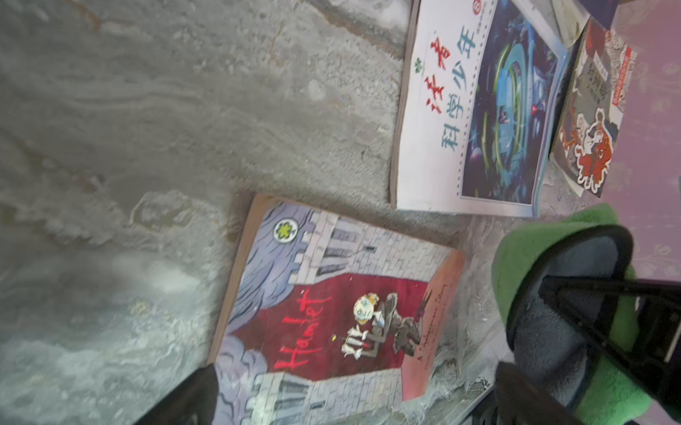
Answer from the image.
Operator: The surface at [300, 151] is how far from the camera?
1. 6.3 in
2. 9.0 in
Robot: 1.
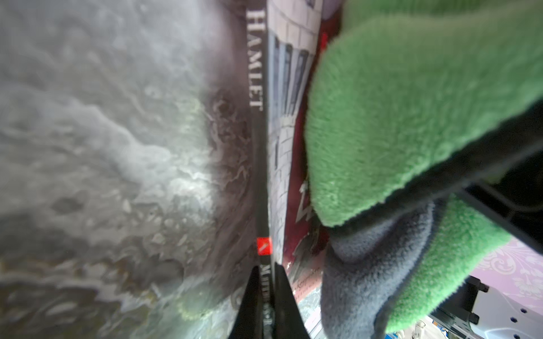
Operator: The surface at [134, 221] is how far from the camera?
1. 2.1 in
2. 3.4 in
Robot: 1.
